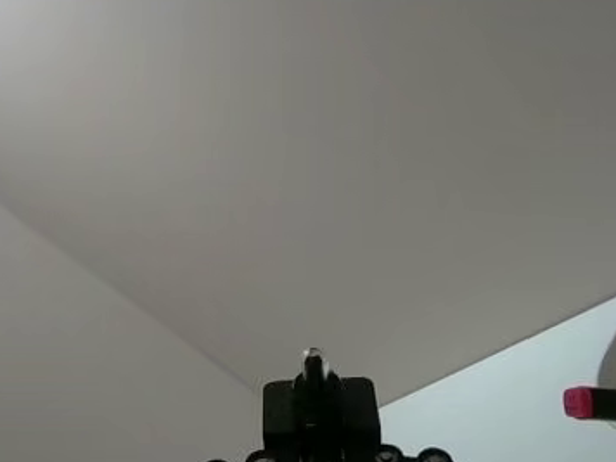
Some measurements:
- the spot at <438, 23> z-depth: 0.471 m
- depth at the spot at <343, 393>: 0.163 m
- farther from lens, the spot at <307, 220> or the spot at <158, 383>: the spot at <158, 383>
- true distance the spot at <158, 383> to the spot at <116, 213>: 0.249 m
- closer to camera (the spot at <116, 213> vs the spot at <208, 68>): the spot at <208, 68>
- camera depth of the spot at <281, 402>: 0.164 m
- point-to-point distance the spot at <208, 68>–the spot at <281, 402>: 0.478 m
